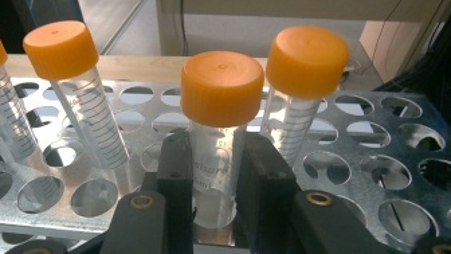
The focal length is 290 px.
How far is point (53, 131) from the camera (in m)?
0.142
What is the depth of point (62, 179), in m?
0.122
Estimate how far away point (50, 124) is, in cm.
14.5
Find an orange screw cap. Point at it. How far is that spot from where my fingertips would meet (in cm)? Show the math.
Where the fingertips would meet: at (216, 176), depth ~ 11.2 cm
Orange screw cap: at (59, 49), depth ~ 8.8 cm
Ahead = object depth - fingertip depth = 8.8 - 11.2 = -2.4 cm
Right of the fingertips ~ -4.9 cm
Down from the fingertips ~ -4.0 cm
Straight-line distance = sqrt(ahead**2 + right**2 + down**2) = sqrt((-2.4)**2 + (-4.9)**2 + (-4.0)**2) = 6.8 cm
